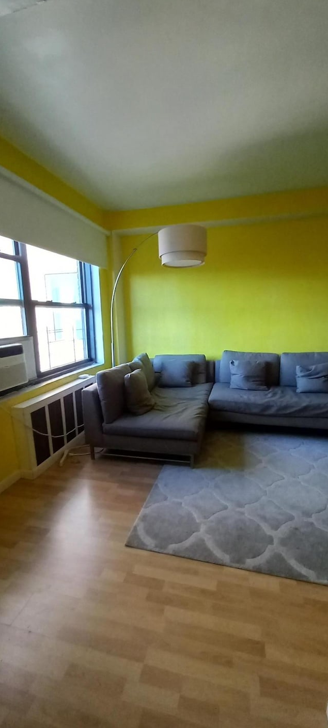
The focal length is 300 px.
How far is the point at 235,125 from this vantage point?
2115 millimetres

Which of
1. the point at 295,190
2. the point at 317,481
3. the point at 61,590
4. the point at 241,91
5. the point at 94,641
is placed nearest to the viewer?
the point at 94,641

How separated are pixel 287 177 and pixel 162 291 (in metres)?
1.82

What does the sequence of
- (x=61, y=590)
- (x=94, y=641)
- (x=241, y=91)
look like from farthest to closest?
1. (x=241, y=91)
2. (x=61, y=590)
3. (x=94, y=641)

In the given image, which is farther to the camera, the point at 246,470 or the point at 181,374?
the point at 181,374

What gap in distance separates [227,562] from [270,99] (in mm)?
2728

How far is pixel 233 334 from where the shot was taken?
3865 millimetres

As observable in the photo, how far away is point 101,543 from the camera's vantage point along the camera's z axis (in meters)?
1.76

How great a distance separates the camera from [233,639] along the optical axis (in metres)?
1.25

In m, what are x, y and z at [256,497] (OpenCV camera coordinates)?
(0.66, 0.95, 2.15)

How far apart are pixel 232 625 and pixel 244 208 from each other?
11.8ft

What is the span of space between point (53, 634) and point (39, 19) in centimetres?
266

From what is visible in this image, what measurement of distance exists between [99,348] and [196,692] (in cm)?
334

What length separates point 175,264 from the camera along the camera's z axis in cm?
256

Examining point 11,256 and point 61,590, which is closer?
point 61,590

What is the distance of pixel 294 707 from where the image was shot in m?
1.03

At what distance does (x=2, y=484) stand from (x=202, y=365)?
2.43 meters

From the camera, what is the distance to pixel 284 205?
3.28 metres

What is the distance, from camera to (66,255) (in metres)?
3.00

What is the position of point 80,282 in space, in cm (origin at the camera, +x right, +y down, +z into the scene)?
(-103, -101, 376)

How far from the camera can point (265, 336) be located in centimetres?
378

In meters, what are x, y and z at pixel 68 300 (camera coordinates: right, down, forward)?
(-1.09, -0.73, 3.46)

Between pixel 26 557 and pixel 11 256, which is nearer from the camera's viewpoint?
pixel 26 557
